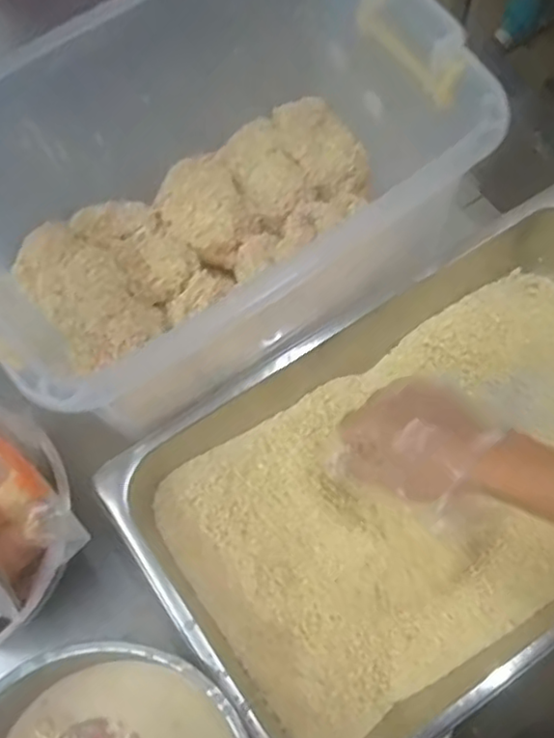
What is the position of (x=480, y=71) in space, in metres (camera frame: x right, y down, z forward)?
(0.160, -0.229, 0.522)

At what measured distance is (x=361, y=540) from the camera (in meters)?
0.562

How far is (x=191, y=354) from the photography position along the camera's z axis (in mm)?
597

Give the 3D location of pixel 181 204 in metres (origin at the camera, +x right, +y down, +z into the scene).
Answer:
(-0.092, -0.161, 0.679)

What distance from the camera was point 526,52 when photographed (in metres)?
1.895

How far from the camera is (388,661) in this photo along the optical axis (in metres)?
0.551

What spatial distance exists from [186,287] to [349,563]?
29.7 cm

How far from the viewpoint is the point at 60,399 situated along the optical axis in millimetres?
440

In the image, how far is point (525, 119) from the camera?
1401 mm

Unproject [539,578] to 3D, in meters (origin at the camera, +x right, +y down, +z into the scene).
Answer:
(0.230, 0.184, 0.538)

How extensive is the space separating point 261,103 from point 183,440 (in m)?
0.356

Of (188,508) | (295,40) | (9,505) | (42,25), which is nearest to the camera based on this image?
(9,505)

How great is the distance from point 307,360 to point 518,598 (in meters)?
0.295

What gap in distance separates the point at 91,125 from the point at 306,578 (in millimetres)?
454

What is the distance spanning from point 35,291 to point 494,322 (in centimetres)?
45.1

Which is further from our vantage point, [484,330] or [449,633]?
[484,330]

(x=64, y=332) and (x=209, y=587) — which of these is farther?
(x=64, y=332)

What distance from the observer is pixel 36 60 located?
1.887ft

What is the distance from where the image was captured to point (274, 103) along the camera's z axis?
0.703 metres

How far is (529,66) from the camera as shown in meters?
1.918

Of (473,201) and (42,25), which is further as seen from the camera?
(473,201)

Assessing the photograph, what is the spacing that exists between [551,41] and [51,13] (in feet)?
5.160

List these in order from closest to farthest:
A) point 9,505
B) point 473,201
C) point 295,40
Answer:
1. point 9,505
2. point 295,40
3. point 473,201
